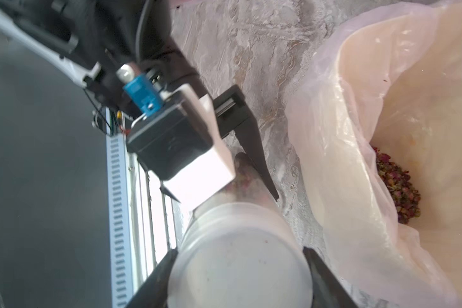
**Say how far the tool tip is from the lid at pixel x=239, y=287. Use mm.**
20

